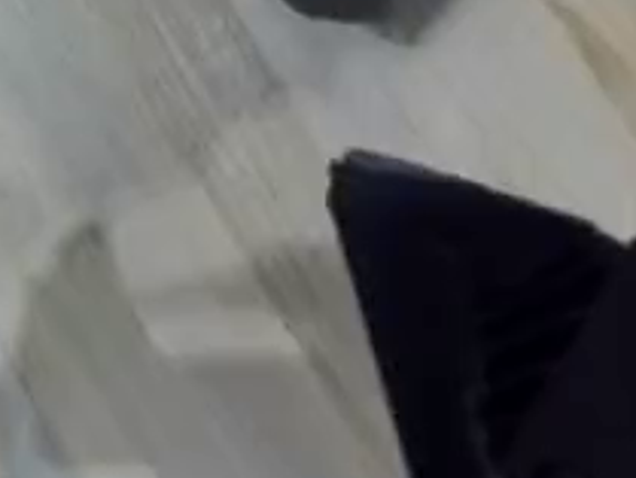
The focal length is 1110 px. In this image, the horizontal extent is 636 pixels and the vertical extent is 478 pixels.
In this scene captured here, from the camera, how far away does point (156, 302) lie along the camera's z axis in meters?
0.410

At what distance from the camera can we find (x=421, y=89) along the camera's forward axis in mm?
409

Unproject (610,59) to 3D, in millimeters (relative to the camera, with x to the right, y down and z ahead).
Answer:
(98, -63, 411)

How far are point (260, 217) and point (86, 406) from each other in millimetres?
94

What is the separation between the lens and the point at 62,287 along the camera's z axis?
0.408m

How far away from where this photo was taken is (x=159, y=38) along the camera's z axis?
40.4 cm

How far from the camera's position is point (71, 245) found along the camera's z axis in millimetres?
407

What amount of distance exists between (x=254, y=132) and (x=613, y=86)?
0.404 feet

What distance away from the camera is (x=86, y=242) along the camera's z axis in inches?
16.04

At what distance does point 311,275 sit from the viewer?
1.350ft

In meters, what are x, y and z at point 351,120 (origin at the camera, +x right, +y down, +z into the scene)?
(0.011, -0.043, 0.409)

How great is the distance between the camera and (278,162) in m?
0.409

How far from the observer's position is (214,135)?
40.7 cm

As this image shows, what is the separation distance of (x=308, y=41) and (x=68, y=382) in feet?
0.502

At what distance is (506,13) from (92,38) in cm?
14.7

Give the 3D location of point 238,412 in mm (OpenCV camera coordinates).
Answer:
(-29, 62, 413)
